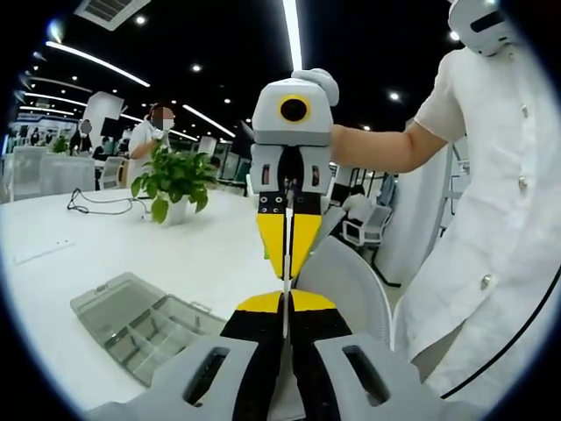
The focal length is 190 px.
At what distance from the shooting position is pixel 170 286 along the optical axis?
30.4 centimetres

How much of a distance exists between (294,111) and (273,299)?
0.465 ft

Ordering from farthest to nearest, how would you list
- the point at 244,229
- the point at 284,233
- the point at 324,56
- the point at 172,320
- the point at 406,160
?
the point at 324,56 > the point at 244,229 > the point at 406,160 > the point at 172,320 > the point at 284,233

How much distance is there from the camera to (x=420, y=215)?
5.733ft

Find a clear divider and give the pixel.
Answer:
[287, 282]

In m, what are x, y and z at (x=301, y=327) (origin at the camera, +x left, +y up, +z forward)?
(-0.008, -0.052, 0.070)

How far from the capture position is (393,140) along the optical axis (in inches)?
11.11

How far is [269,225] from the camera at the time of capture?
5.13 inches

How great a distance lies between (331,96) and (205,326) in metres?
0.34

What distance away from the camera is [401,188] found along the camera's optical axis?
7.581 feet

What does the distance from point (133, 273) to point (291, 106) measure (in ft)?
1.40

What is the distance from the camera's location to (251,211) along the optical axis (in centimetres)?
125.5

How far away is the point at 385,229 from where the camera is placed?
248.9 centimetres

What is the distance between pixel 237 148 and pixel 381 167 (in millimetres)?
1838

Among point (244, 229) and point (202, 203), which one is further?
point (244, 229)

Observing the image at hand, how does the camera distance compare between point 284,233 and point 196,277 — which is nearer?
point 284,233

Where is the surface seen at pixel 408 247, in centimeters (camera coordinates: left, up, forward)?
(-149.0, -45.5, 181.0)

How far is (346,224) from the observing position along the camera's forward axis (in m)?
2.45
